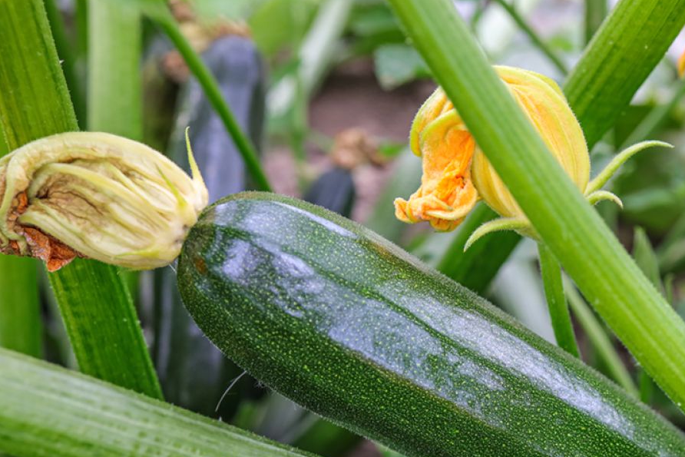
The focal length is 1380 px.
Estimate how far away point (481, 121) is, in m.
0.390
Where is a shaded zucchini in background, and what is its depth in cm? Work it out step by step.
Pixel: (223, 177)
Edges: (186, 407), (233, 35)
Size in the image = √((233 - 186)² + (407 - 35)²) = 375 px
Actual size ≈ 17.6 cm
Distance = focal length · actual size / size in the image = 1380 · 17.6 / 375 = 64.8 cm
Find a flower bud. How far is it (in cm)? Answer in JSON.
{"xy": [89, 200], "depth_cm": 42.9}
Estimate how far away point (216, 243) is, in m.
0.447
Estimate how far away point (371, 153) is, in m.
0.791
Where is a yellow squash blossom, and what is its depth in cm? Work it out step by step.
Pixel: (475, 169)
Edges: (395, 200), (668, 146)
Size in the image = √((668 - 395)² + (200 - 146)²) = 278 px
Actual size ≈ 8.9 cm
Distance = focal length · actual size / size in the image = 1380 · 8.9 / 278 = 44.2 cm
